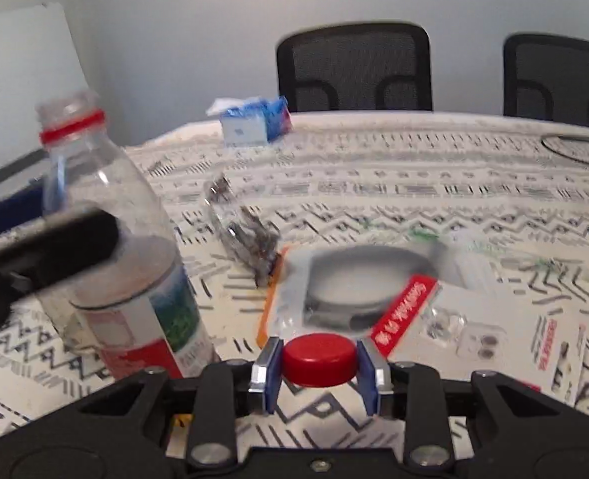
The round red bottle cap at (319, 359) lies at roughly 12 centimetres from the camera.
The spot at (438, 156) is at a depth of 53 centimetres.
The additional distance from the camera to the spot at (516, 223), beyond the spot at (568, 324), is 14 centimetres.
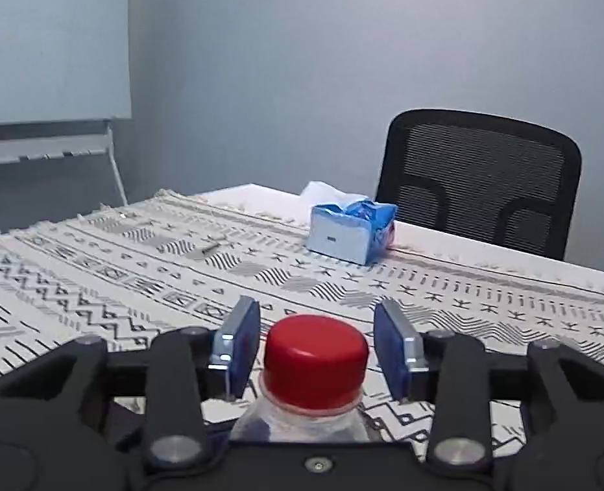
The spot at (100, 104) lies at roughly 194 centimetres from the camera.
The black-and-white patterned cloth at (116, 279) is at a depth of 56 centimetres.
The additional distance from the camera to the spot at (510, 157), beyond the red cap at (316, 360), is 85 centimetres.
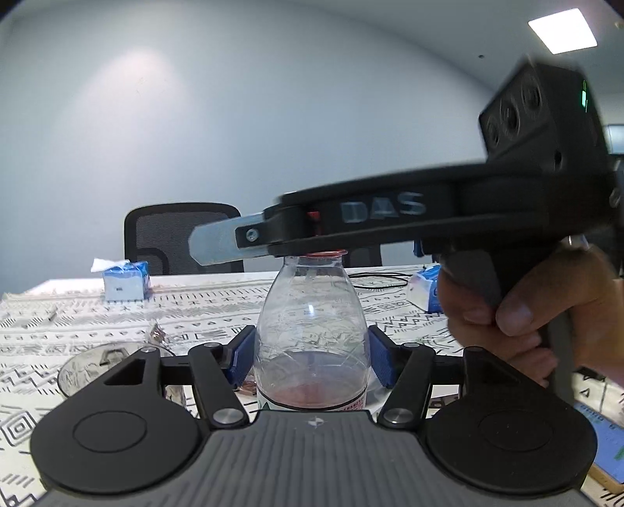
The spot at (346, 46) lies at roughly 175 centimetres from the camera.
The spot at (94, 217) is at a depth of 130 centimetres.
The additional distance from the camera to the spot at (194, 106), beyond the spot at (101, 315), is 100 centimetres.
